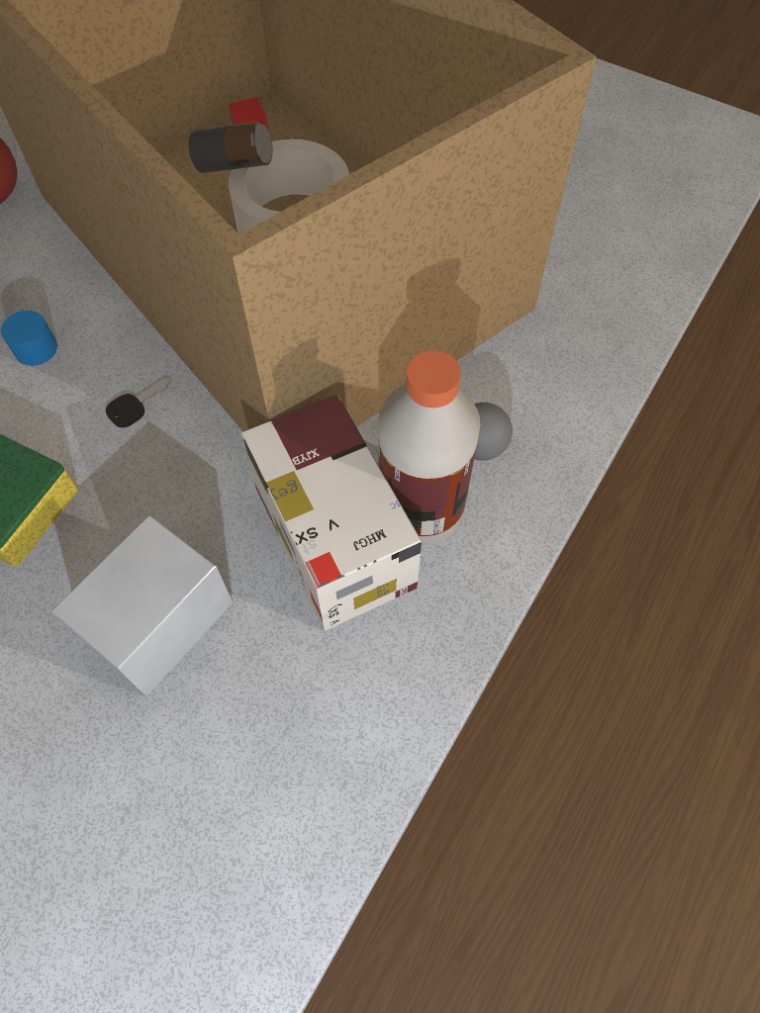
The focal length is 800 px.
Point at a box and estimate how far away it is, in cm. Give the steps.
Position in the image: (145, 604)
Endpoints: (98, 654), (194, 549)
Span in the image = sqrt((194 - 98)^2 + (654 - 549)^2) = 142 px
Real span ≈ 8.3 cm
Distance = focal length * real span / span in the image = 800 * 8.3 / 142 = 46.8 cm
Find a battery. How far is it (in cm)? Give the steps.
Position in the image: (231, 147)
Endpoints: (189, 152), (271, 142)
Span in the image = sqrt((271 - 189)^2 + (152 - 142)^2) = 83 px
Real span ≈ 6.9 cm
Distance = focal length * real span / span in the image = 800 * 6.9 / 83 = 66.5 cm
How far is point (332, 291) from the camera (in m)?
0.478
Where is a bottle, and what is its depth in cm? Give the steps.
Position in the image: (429, 445)
Endpoints: (378, 447), (476, 447)
Span in the image = 476 - 378 = 98 px
Real span ≈ 5.9 cm
Distance = focal length * real span / span in the image = 800 * 5.9 / 98 = 48.2 cm
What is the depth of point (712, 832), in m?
1.075
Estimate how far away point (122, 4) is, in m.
0.651
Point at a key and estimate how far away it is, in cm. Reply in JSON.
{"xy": [132, 406], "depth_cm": 62.5}
